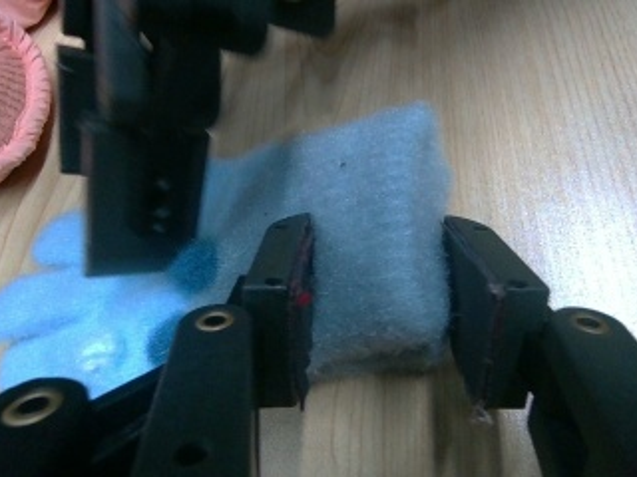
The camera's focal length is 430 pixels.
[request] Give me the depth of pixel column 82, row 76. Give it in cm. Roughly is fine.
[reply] Approx. 13 centimeters.
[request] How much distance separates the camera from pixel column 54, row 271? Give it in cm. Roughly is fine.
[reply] Approx. 14 centimeters.
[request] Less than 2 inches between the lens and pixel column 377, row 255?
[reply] No.
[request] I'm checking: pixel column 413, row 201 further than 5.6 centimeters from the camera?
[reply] Yes.
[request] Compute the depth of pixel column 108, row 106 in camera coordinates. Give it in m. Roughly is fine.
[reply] Approx. 0.09 meters.
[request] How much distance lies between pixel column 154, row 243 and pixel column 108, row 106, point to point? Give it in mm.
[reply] Approx. 34 millimeters.
